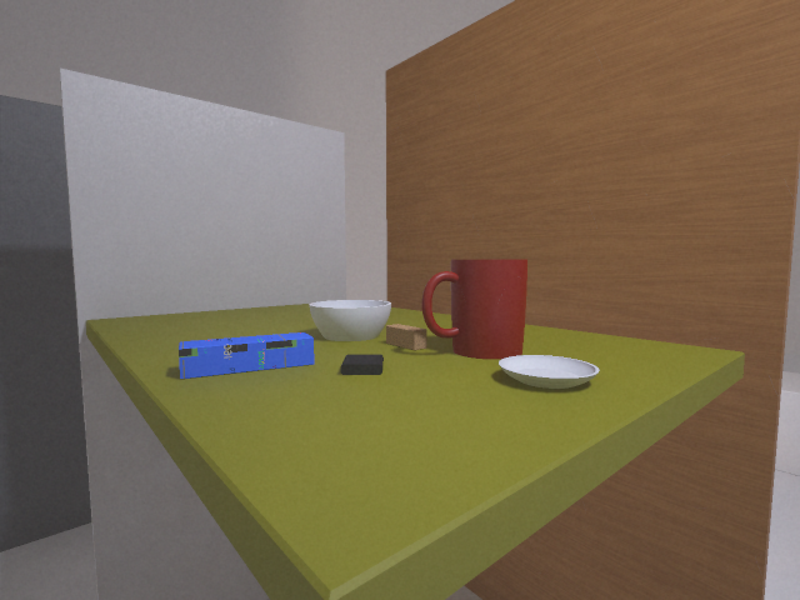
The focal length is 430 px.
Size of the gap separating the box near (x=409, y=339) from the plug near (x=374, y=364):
6.2 cm
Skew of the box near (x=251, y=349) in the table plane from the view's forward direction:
64 degrees
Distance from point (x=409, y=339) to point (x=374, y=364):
11.2 cm
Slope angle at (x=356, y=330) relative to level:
62 degrees
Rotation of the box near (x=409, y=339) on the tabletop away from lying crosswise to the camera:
51 degrees
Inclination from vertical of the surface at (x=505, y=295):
1 degree
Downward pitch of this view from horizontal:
5 degrees
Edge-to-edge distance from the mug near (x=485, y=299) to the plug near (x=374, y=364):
5.5 cm
